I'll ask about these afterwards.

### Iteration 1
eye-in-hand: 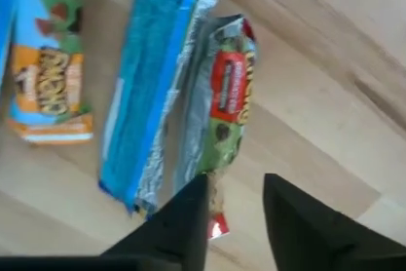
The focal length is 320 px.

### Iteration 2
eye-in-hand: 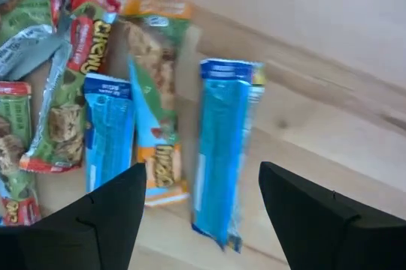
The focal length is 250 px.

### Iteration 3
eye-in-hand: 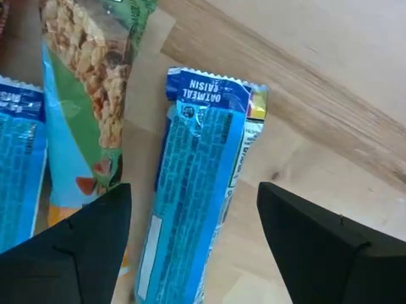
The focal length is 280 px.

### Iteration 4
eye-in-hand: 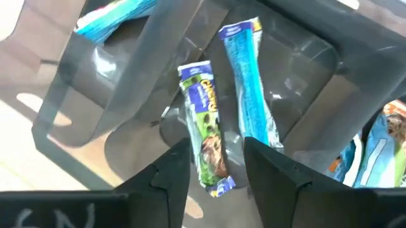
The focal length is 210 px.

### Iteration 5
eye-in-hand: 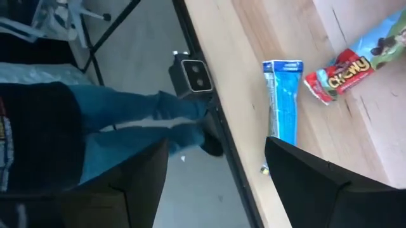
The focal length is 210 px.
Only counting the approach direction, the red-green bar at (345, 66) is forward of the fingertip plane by 8 centimetres.
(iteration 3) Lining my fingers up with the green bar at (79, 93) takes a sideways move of 4 centimetres to the left.
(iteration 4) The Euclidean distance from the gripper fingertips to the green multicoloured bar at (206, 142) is 9 centimetres.
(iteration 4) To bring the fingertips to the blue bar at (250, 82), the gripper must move 3 centimetres to the right, 2 centimetres up and 8 centimetres forward.
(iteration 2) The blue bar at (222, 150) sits 15 centimetres from the camera.
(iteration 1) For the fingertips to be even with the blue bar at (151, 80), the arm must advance 4 centimetres.
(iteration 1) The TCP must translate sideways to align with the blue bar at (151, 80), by 4 centimetres to the left.
